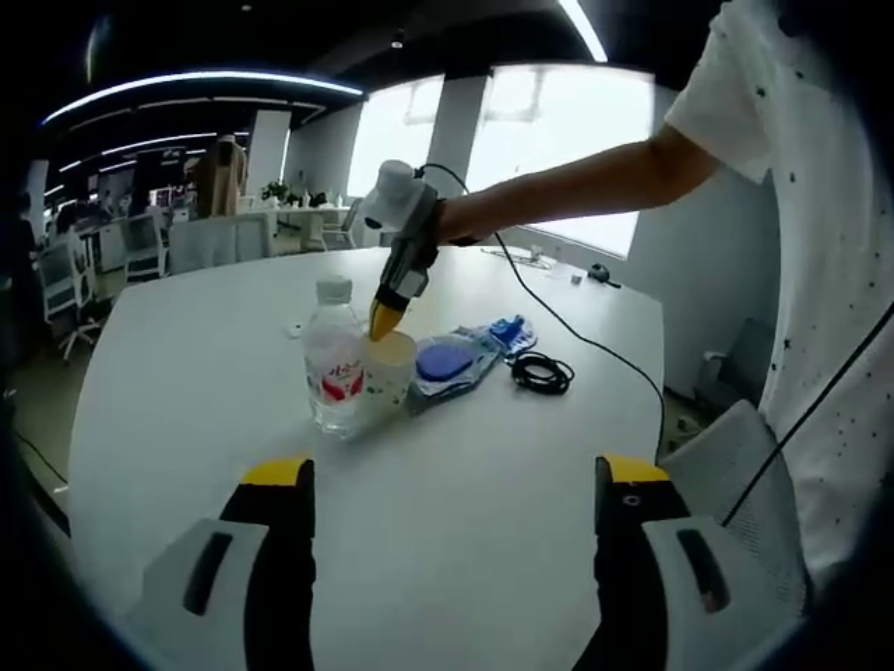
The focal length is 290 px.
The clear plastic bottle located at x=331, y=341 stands 17.1 centimetres high.
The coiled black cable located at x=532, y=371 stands 1.6 centimetres high.
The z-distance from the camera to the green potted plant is 275.6 centimetres.
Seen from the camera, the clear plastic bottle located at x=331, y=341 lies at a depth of 24.3 centimetres.
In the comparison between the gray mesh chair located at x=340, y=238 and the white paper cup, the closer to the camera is the white paper cup.
